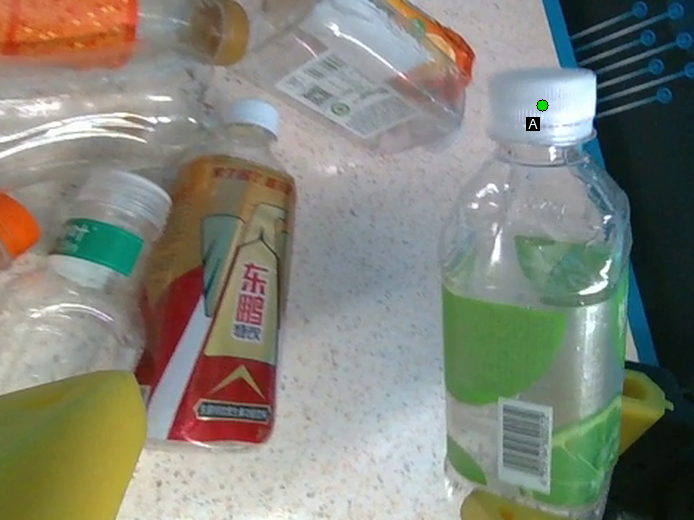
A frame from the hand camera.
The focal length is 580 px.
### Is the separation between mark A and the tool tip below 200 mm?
Yes

